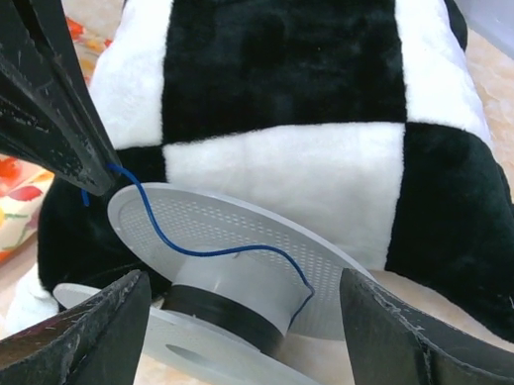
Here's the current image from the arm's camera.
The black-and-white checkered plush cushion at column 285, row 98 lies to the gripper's right.
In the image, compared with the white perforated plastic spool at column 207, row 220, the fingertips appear lower.
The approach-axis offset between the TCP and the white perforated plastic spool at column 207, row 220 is 2.8 inches.
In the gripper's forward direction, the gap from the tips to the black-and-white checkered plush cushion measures 6.2 inches.
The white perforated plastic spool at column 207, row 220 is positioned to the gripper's left.
